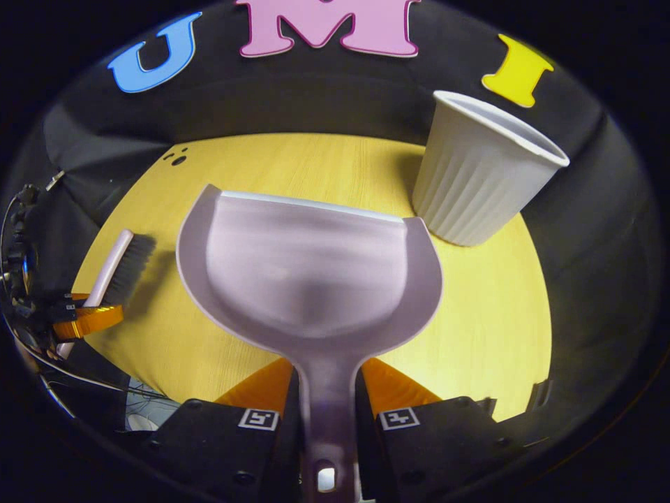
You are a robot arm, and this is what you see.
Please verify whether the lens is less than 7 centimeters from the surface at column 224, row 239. nope
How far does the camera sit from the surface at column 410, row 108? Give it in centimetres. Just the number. 30.0
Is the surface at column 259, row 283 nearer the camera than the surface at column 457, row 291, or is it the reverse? surface at column 259, row 283
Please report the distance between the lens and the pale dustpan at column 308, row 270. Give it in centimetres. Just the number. 17.9
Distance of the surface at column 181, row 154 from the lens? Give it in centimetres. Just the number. 36.5
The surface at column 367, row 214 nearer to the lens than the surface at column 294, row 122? yep
